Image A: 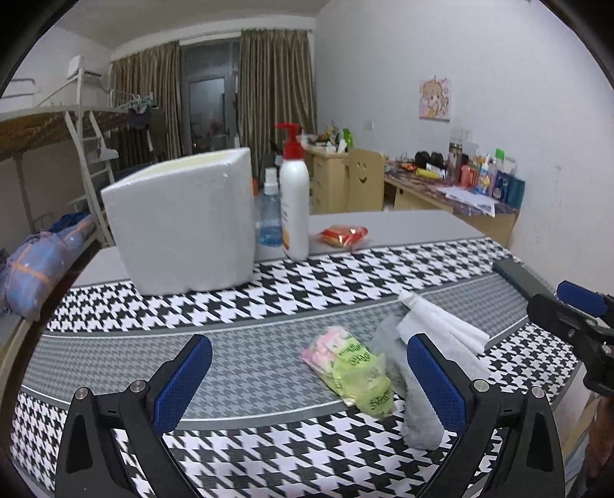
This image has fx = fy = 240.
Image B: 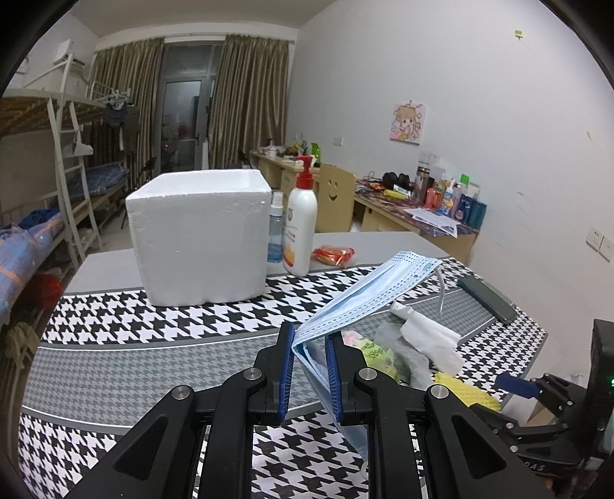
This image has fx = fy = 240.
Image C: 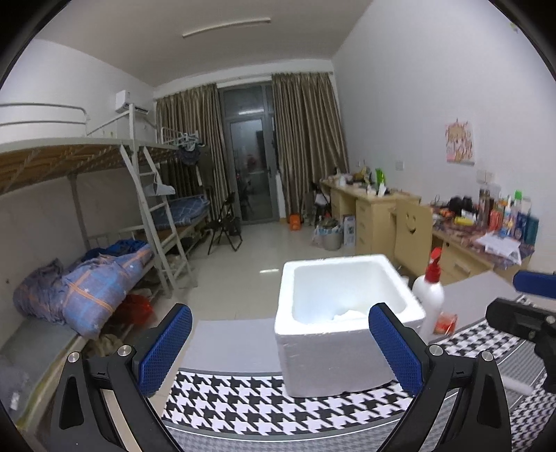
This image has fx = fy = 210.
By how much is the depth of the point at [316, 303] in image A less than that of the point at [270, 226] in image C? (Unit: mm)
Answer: 3462
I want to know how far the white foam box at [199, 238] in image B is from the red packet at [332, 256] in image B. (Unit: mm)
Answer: 260
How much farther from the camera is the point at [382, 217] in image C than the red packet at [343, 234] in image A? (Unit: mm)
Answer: 1299
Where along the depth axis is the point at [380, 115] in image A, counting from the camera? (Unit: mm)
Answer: 1712
